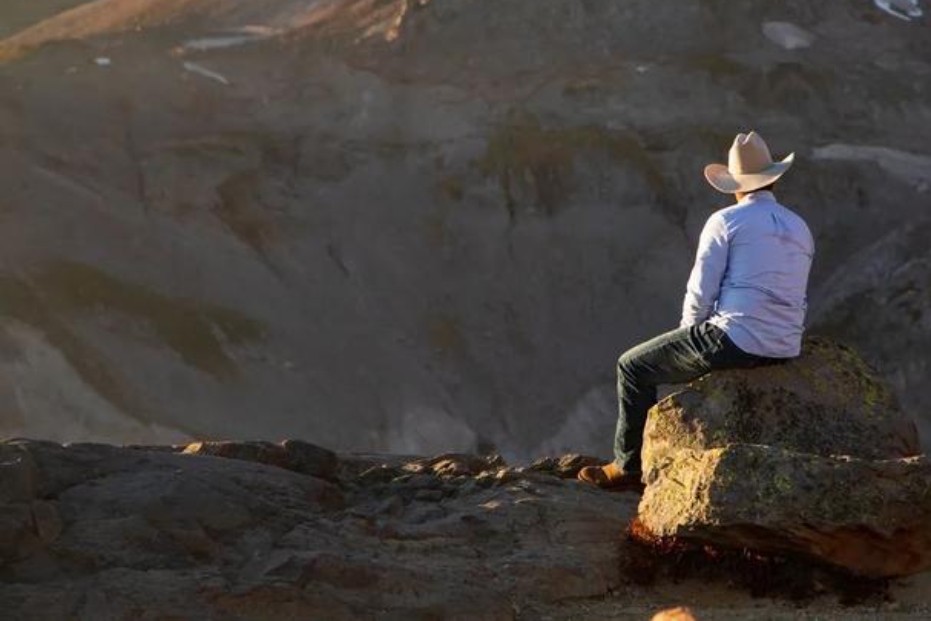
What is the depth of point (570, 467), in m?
15.03
